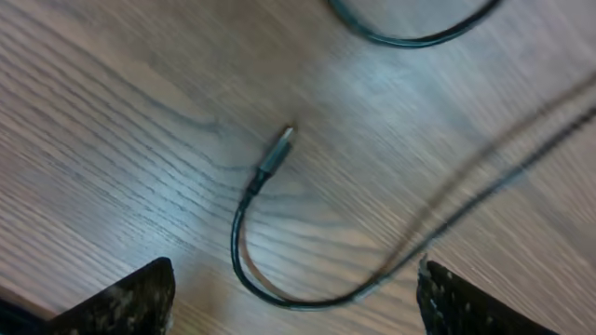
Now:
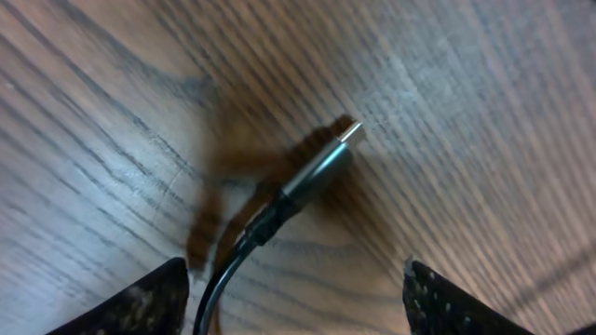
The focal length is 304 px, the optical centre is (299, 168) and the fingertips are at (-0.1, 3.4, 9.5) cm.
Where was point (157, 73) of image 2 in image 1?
[193, 121]
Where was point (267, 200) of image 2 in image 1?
[257, 174]
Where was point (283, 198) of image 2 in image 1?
[262, 171]
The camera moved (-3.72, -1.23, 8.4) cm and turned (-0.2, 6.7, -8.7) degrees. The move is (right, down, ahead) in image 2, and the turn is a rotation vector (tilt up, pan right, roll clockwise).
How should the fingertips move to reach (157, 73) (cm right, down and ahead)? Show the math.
Match in image 1: (193, 121)
Lens distortion: small
Corrected for the turn = (193, 121) rotated by (0.2, -6.7, 8.7) degrees = (160, 99)
Parallax in y = 99 - 73 = 26 px
Pixels from centre = 99 - 168 = -69 px
Depth = (focal length * move down - pixels from centre * move ahead) / parallax = (304 * (-1.23) - (-69) * 8.4) / 26 = (-373.92 - (-579.6)) / 26 = 205.68 / 26 = 7.9 cm
Right of the camera = (x - centre x) * depth / focal length = (157 - 299) * 7.9 / 304 = -3.7 cm
Down from the camera = (y - centre y) * depth / focal length = (73 - 168) * 7.9 / 304 = -2.5 cm
Offset = (right, down, depth) - fingertips = (-3.7, -2.5, 7.9) - (-0.1, 3.4, 9.5) = (-3.6, -5.9, -1.6) cm
Between the fingers? no
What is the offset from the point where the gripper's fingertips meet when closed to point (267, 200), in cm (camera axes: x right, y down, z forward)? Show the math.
Match in image 1: (257, 174)
Lens distortion: small
Corrected for the turn = (257, 174) rotated by (0.2, -6.7, 8.7) degrees = (220, 164)
Parallax in x = 220 - 267 = -47 px
Pixels from centre = 220 - 299 = -79 px
Depth = (focal length * move right - pixels from centre * move ahead) / parallax = (304 * (-3.72) - (-79) * 8.4) / (-47) = (-1130.88 - (-663.6)) / (-47) = -467.28 / (-47) = 9.9 cm
Right of the camera = (x - centre x) * depth / focal length = (267 - 299) * 9.9 / 304 = -1.0 cm
Down from the camera = (y - centre y) * depth / focal length = (200 - 168) * 9.9 / 304 = 1.0 cm
Offset = (right, down, depth) - fingertips = (-1.0, 1.0, 9.9) - (-0.1, 3.4, 9.5) = (-0.9, -2.4, 0.4) cm
Between the fingers? no
